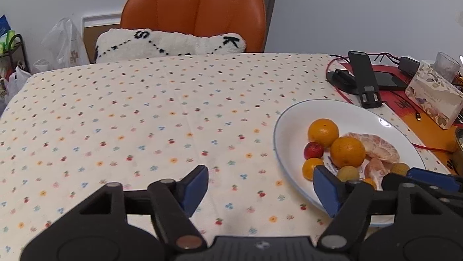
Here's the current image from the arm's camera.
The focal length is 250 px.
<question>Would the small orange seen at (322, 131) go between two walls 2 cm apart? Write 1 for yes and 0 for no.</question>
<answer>0</answer>
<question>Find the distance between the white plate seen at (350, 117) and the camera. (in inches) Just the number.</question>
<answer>13.6</answer>
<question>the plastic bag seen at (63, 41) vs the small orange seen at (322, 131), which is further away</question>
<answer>plastic bag</answer>
